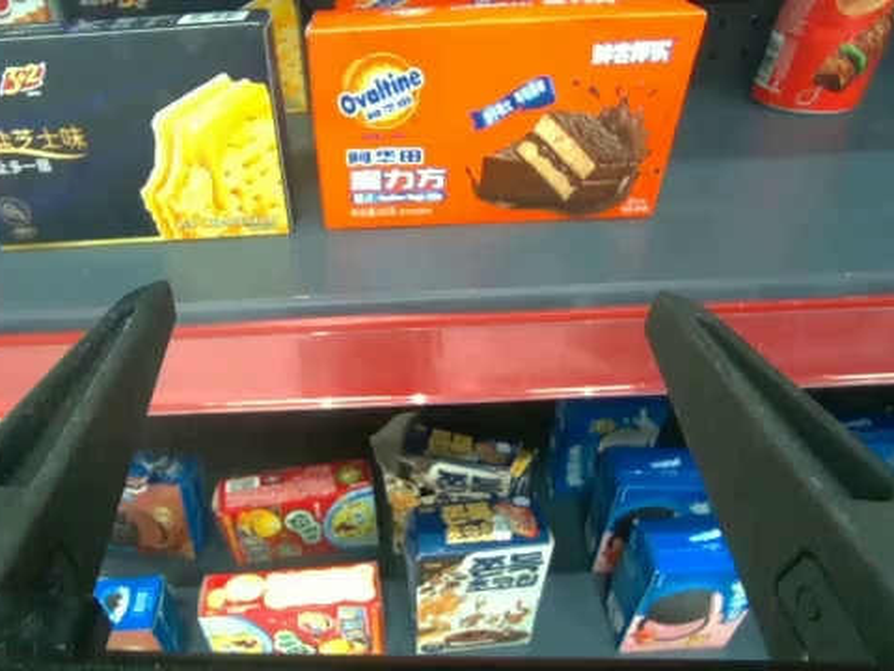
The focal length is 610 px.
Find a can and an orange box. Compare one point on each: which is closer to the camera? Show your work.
Can: at (831, 34), depth ≈ 38.5 cm
Orange box: at (496, 109), depth ≈ 27.1 cm
Compare the depths: 27.1 < 38.5
Answer: orange box
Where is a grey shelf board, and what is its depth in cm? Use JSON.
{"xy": [805, 211], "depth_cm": 32.1}
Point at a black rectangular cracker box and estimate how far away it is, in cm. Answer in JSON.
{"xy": [110, 118], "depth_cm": 27.4}
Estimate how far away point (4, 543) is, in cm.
7.0
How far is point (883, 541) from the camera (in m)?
0.070
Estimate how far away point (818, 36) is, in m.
0.389
